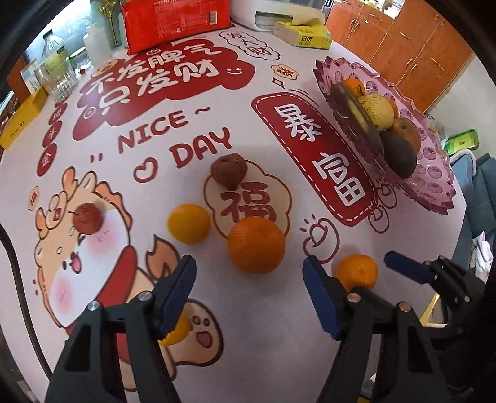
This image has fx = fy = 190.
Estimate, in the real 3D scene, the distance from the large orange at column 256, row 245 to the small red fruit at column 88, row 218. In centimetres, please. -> Roughly 15.5 cm
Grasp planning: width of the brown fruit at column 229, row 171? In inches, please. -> Roughly 1.2 in
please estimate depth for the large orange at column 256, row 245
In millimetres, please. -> Roughly 129 mm
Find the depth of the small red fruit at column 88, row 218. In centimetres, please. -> Roughly 13.2 cm
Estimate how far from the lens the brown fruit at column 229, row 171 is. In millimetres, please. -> Roughly 161 mm
